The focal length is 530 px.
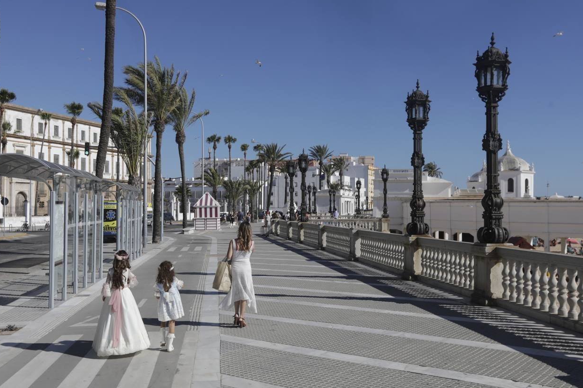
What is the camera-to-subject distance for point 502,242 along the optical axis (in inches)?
403

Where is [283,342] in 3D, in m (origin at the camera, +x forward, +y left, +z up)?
(7.59, 0.12, -2.13)

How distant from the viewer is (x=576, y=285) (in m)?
7.79

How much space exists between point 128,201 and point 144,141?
13243mm

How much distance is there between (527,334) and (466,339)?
1.01 m

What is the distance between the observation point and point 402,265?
1491cm

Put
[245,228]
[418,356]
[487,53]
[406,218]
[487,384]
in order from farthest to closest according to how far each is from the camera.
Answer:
1. [406,218]
2. [487,53]
3. [245,228]
4. [418,356]
5. [487,384]

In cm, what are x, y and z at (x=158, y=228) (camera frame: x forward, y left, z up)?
(3162, 790, -205)

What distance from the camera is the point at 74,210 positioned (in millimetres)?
12195

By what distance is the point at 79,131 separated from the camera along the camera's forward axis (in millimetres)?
77492

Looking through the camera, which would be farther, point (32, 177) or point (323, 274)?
point (323, 274)

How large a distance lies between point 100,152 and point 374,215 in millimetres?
43434

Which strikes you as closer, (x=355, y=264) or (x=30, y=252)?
(x=355, y=264)

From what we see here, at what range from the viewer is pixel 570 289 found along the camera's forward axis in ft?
25.9

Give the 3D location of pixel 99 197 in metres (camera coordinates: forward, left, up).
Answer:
(14.60, 5.26, -0.09)

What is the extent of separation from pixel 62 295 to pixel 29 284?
3765mm

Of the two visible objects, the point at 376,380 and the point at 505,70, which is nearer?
the point at 376,380

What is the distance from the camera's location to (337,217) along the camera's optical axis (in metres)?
56.0

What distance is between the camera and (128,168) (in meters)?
31.9

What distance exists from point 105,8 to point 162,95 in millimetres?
10984

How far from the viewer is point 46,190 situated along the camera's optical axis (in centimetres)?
7082

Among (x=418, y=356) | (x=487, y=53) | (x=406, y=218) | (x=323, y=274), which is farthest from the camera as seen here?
(x=406, y=218)

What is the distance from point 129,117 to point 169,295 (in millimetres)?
24844
